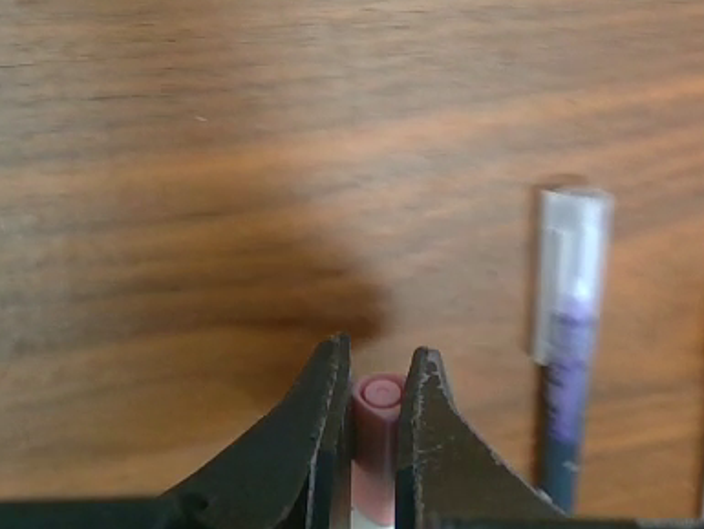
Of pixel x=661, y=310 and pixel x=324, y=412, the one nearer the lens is pixel x=324, y=412.
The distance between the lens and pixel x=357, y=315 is 16.1 cm.
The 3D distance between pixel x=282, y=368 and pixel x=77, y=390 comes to 4.2 cm.
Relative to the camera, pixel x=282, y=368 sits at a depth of 16.1 cm.
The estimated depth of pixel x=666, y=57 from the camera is 15.5 cm.
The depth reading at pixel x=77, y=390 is 15.2 cm.
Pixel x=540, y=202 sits 16.1 cm from the camera.
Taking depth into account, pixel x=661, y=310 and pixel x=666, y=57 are 6.5 cm apart.
